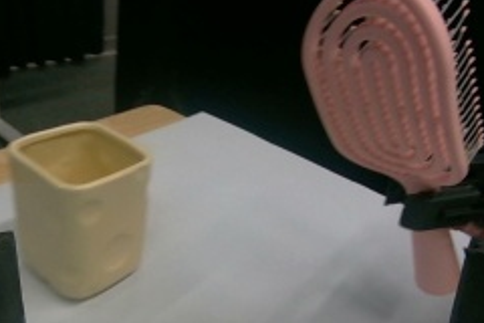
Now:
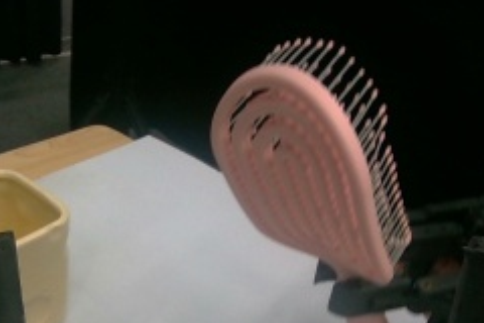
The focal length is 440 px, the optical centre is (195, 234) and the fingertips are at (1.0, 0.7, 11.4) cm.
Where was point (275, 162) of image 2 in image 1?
[361, 67]
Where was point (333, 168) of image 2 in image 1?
[420, 57]
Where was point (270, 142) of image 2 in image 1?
[358, 46]
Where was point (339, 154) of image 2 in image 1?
[427, 40]
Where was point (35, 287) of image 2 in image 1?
[118, 225]
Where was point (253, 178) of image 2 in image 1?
[337, 89]
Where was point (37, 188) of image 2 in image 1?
[120, 137]
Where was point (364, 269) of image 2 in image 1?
[438, 171]
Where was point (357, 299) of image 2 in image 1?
[428, 212]
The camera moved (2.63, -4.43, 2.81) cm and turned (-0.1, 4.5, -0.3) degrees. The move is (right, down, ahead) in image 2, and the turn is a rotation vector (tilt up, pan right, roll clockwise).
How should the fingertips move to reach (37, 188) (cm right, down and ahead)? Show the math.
Match in image 1: (120, 137)
Lens distortion: small
Without the rotation = (120, 137) rotated by (0.1, -4.5, 0.3) degrees = (84, 134)
Parallax in y = 134 - 188 = -54 px
Pixels from centre = 134 - 234 = -100 px
Depth = (focal length * move down - pixels from centre * move ahead) / parallax = (440 * (-4.43) - (-100) * 2.81) / (-54) = (-1949.2 - (-281)) / (-54) = -1668.2 / (-54) = 30.9 cm
Right of the camera = (x - centre x) * depth / focal length = (37 - 195) * 30.9 / 440 = -11.1 cm
Down from the camera = (y - centre y) * depth / focal length = (188 - 234) * 30.9 / 440 = -3.2 cm
From the fingertips = (right, down, depth) - fingertips = (-11.1, -3.2, 30.9) - (1.0, 0.7, 11.4) = (-12.1, -3.9, 19.5) cm
Between the fingers? no
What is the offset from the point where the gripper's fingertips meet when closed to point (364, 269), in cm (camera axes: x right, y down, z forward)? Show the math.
Match in image 1: (438, 171)
Lens distortion: small
Without the rotation = (438, 171) rotated by (0.1, -4.5, 0.3) degrees = (395, 174)
Parallax in y = 174 - 269 = -95 px
Pixels from centre = 174 - 234 = -60 px
Depth = (focal length * move down - pixels from centre * move ahead) / parallax = (440 * (-4.43) - (-60) * 2.81) / (-95) = (-1949.2 - (-168.6)) / (-95) = -1780.6 / (-95) = 18.7 cm
Right of the camera = (x - centre x) * depth / focal length = (364 - 195) * 18.7 / 440 = 7.2 cm
Down from the camera = (y - centre y) * depth / focal length = (269 - 234) * 18.7 / 440 = 1.5 cm
From the fingertips = (right, down, depth) - fingertips = (7.2, 1.5, 18.7) - (1.0, 0.7, 11.4) = (6.2, 0.8, 7.3) cm
Between the fingers? no
